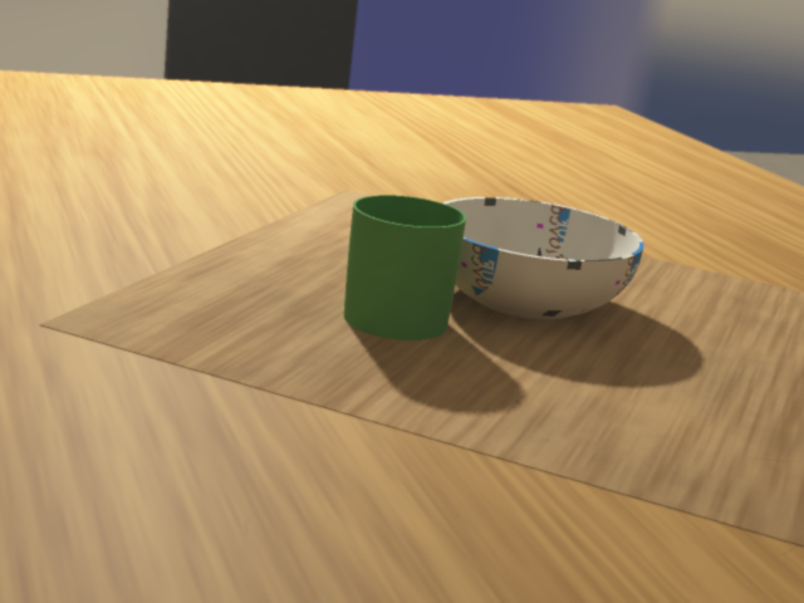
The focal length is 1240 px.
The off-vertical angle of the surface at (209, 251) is 88°.
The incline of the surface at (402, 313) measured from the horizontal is 88°.
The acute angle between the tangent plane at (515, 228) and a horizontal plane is 72°.
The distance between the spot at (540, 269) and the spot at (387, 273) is 2.8 inches.
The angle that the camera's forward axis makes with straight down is 71°.
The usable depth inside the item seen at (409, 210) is 1.8 inches.
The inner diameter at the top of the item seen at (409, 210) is 1.9 inches.
